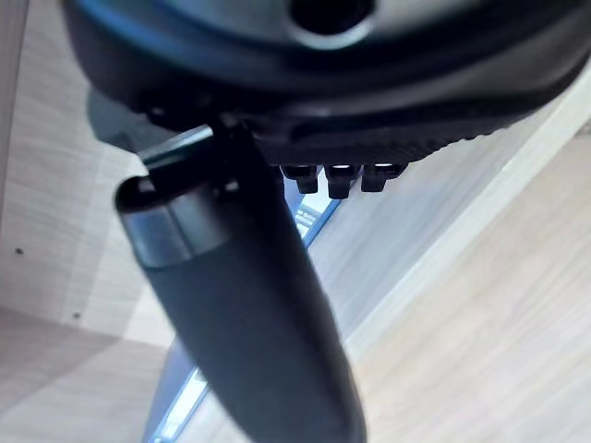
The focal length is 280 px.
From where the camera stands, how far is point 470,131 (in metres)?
0.058

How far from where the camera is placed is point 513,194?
13.5cm

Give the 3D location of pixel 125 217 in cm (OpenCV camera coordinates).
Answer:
(-3.4, -0.1, 5.3)

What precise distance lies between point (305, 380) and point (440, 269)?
0.112m

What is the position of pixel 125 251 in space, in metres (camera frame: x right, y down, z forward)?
(-0.298, 0.045, 0.470)

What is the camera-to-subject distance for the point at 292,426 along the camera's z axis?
7.3 centimetres

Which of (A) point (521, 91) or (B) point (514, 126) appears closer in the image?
(A) point (521, 91)

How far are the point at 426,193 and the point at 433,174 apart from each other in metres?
0.012

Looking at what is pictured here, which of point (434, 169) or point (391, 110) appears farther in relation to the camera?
point (434, 169)

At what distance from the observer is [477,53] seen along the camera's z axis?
4.2 cm

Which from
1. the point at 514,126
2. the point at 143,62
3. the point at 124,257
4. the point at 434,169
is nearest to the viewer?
the point at 143,62

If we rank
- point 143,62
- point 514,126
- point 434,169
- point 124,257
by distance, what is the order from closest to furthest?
point 143,62, point 514,126, point 434,169, point 124,257

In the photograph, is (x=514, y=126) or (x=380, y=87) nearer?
(x=380, y=87)

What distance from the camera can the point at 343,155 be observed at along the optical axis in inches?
2.77

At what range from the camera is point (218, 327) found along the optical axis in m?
0.062

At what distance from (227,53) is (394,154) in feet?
0.153

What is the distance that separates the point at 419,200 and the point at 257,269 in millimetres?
143

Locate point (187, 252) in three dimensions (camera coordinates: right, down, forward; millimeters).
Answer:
(-22, 5, 54)

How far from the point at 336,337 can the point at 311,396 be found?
0.016m

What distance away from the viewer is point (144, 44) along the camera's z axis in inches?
1.62

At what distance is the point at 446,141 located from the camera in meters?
0.064

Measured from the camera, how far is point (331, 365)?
0.241ft
